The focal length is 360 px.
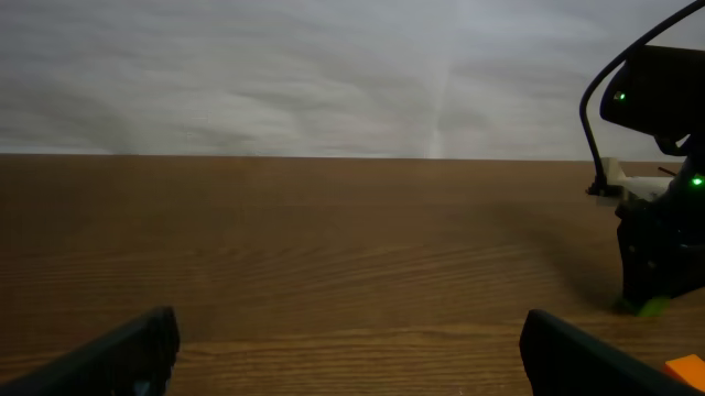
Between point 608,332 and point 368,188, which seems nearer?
point 608,332

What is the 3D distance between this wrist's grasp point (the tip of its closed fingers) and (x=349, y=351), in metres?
0.221

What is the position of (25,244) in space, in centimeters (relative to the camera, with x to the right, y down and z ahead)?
(-35.0, 5.1, 38.9)

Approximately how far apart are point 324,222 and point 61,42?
46.9 centimetres

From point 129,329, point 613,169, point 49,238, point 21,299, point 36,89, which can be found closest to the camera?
point 129,329

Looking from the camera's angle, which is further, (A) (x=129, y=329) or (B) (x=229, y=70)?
(B) (x=229, y=70)

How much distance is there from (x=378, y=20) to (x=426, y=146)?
239 mm

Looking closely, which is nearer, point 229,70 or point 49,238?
point 49,238

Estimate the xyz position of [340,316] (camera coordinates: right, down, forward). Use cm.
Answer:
(-0.3, 10.9, 33.1)

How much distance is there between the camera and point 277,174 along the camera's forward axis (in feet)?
1.901

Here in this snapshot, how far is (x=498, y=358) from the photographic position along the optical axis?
0.984 feet

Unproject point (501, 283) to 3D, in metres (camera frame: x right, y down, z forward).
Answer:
(0.170, 0.092, 0.385)

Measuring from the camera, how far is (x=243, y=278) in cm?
36.4

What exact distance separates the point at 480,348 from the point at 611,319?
0.151 m

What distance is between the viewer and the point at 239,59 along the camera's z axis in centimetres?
56.0

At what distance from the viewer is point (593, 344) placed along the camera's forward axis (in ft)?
0.240

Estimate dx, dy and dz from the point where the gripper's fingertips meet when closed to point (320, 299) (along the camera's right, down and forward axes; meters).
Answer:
(-0.024, 0.062, 0.250)

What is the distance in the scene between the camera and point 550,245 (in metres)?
0.456

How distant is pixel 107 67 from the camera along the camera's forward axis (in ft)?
1.772

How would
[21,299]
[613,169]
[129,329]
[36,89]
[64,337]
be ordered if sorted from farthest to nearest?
1. [36,89]
2. [613,169]
3. [21,299]
4. [64,337]
5. [129,329]

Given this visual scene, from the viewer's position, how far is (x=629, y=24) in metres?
0.607

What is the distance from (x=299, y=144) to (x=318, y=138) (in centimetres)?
3.8

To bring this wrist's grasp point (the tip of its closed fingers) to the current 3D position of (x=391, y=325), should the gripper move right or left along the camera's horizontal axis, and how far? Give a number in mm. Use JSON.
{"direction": "right", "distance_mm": 43}

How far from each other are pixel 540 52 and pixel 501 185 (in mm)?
241

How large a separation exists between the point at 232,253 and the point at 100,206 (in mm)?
212

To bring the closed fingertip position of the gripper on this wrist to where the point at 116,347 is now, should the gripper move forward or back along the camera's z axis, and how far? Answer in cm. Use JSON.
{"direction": "back", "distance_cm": 2.0}

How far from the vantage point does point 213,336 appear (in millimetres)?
302
